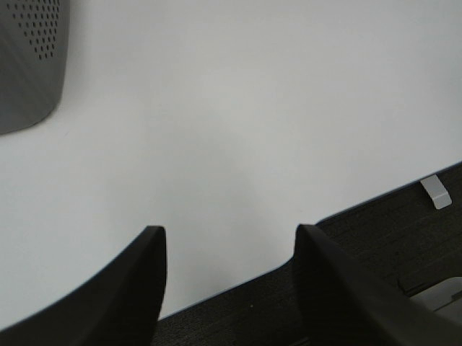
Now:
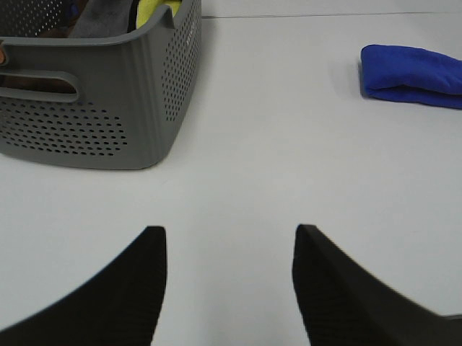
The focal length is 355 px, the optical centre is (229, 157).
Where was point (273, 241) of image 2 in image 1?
[206, 170]
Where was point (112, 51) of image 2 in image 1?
out of view
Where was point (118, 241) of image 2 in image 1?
[31, 216]
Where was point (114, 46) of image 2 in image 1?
out of view
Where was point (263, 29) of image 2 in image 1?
out of view
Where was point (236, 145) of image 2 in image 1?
[140, 69]
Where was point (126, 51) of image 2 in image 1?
out of view
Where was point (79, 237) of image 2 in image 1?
out of view
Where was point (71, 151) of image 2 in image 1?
out of view
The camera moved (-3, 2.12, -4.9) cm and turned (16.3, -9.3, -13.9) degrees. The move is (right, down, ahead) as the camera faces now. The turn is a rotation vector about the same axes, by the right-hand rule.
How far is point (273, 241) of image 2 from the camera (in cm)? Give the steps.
In image 1: (206, 170)
Lens distortion: small
With the camera's turn undone = (206, 170) rotated by (-16.3, 9.3, 13.9) degrees = (249, 275)
Disparity in y = 275 − 241 = 34 px
Pixels from centre = 275 − 157 = 118 px
Depth = (focal length × move down − pixels from centre × move ahead) ÷ disparity = (355 × 2.12 − 118 × (-4.9)) ÷ 34 = (752.6 − (-578.2)) ÷ 34 = 1330.8 ÷ 34 = 39.1 cm
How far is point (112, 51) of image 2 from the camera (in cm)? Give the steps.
In image 1: out of view, so can't triangulate
Depth by eye ≈ 31.7 cm
